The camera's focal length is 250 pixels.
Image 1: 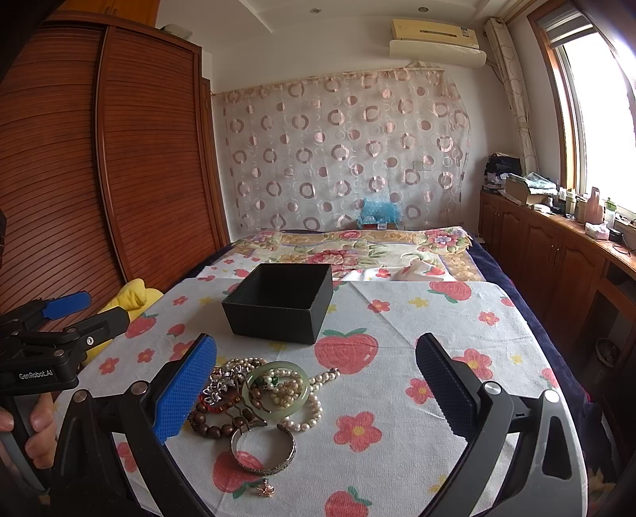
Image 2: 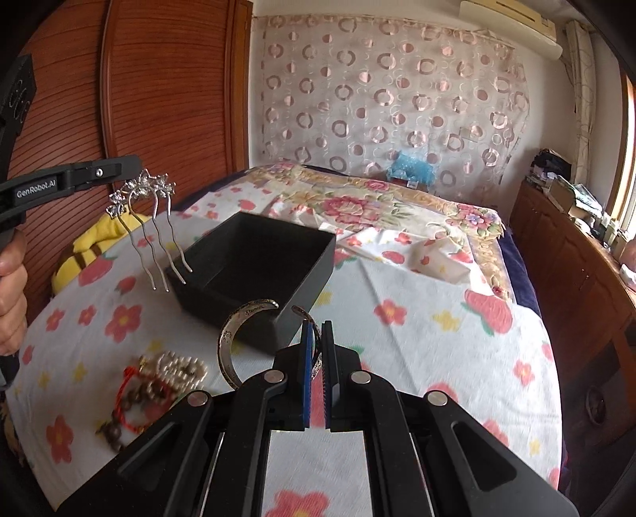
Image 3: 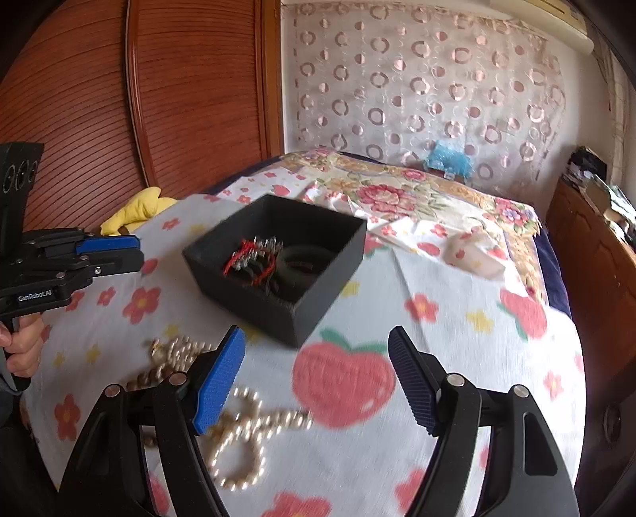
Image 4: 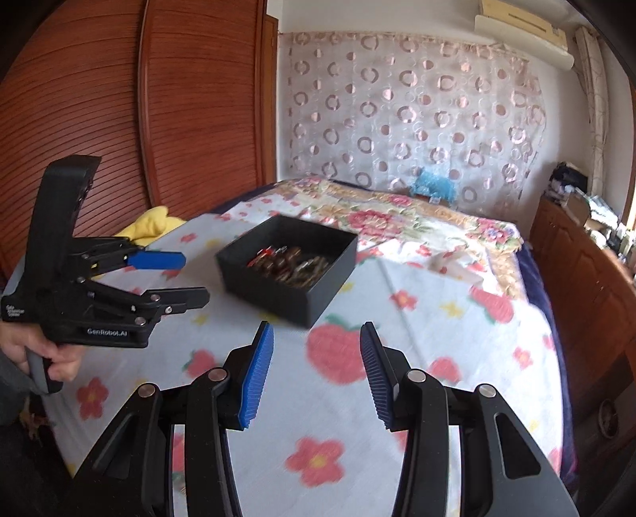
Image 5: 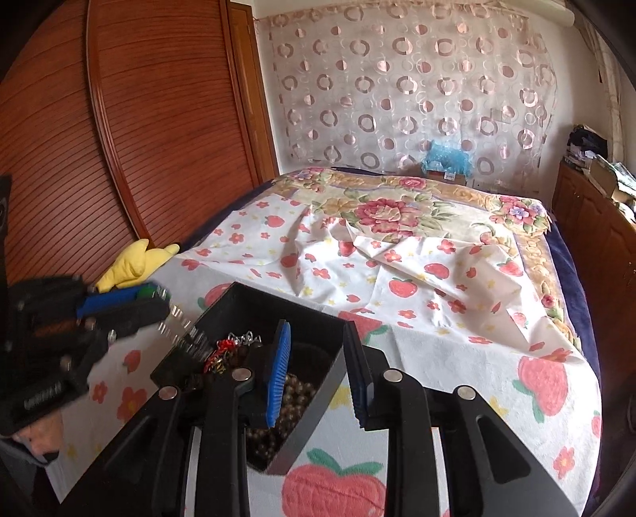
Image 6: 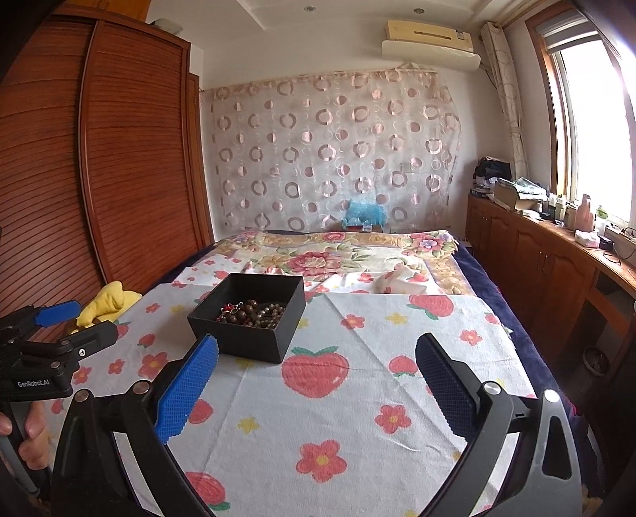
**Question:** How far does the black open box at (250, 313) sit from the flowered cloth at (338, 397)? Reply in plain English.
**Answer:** About 0.171 m.

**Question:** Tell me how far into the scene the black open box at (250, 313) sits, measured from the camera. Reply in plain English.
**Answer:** Maybe 0.334 m.

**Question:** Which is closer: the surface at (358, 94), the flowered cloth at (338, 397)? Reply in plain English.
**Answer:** The flowered cloth at (338, 397) is nearer the lens.

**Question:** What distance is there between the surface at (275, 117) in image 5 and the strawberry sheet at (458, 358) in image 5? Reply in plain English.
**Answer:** Around 2.294 m, point to point.

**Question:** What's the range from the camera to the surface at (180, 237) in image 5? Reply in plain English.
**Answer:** The camera is 0.905 m from the surface at (180, 237) in image 5.

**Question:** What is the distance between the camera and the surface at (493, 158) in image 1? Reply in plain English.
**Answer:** It's roughly 1.545 m from the lens.

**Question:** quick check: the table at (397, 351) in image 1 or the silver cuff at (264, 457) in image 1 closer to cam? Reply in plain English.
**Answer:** I'd say the silver cuff.

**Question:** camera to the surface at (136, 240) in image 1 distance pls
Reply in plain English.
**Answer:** Roughly 0.826 m.

